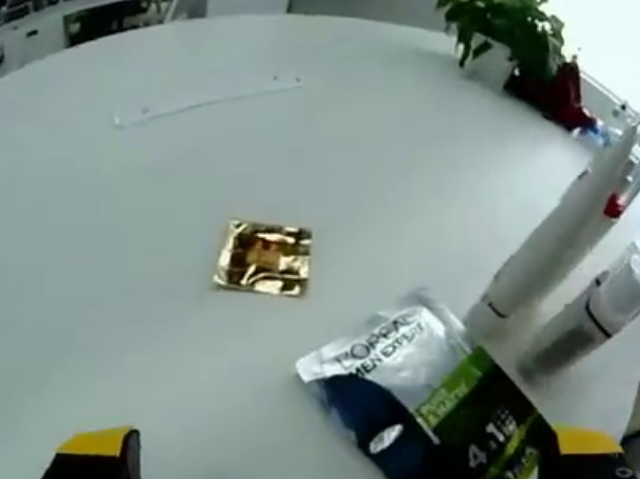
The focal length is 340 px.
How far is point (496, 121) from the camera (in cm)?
54.5
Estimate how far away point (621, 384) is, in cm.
23.7
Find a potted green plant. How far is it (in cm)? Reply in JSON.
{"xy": [505, 29], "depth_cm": 58.7}
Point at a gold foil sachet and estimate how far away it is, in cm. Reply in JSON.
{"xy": [266, 257], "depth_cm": 23.8}
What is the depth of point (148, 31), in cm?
57.7
